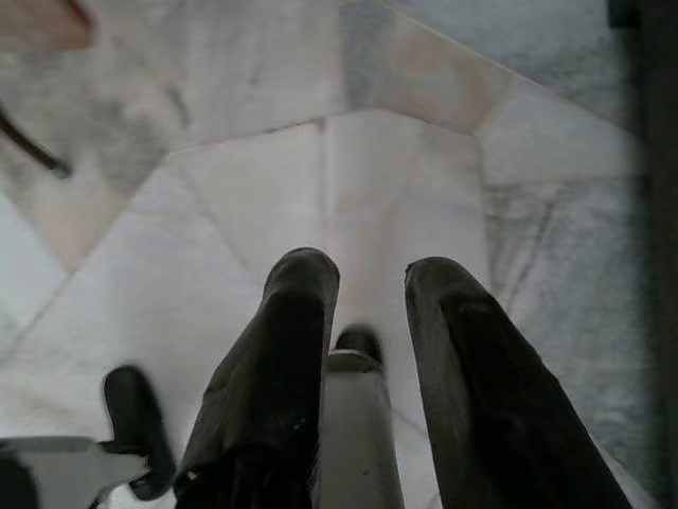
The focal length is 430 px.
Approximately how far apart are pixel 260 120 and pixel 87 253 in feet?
1.086

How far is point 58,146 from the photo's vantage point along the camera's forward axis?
65.6 centimetres

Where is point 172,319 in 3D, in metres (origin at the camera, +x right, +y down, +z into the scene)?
(-0.243, 0.103, 0.642)

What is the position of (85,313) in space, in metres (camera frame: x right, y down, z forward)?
(-0.375, 0.094, 0.646)

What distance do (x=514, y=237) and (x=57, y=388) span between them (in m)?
0.724

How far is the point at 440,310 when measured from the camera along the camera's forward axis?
0.074 m

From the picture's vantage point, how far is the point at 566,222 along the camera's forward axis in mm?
643

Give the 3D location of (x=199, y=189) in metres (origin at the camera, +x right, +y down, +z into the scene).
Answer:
(-0.204, -0.094, 0.650)

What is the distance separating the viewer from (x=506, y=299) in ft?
2.094

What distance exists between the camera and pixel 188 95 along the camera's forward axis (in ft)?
2.153

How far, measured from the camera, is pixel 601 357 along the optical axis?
634mm

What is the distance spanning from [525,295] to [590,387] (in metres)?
0.167

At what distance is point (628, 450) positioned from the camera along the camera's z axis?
24.81 inches

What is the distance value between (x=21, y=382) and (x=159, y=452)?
9.35 inches

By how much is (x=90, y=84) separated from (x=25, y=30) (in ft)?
1.048

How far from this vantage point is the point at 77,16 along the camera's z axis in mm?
359

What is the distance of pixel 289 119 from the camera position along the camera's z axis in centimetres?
65.2

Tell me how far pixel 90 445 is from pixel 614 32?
0.909 meters
